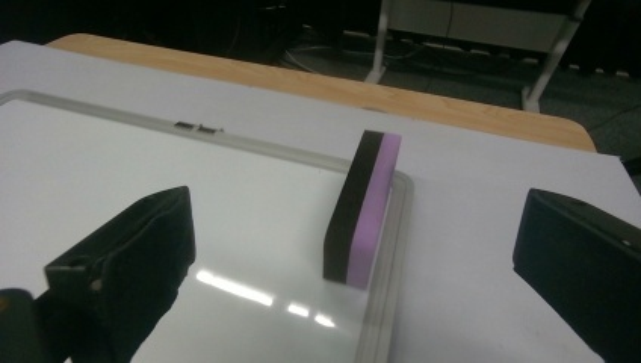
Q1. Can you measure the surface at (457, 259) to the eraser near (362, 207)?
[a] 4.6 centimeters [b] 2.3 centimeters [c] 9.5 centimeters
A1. c

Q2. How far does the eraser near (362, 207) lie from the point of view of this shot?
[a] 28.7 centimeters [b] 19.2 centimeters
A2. b

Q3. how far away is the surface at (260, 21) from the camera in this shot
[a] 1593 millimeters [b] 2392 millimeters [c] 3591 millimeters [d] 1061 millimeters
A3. a

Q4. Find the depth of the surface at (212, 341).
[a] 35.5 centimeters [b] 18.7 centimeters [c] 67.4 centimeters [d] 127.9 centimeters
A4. b

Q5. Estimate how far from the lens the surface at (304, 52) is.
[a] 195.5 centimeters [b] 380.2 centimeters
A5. a

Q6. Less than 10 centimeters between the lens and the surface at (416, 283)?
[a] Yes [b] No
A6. b

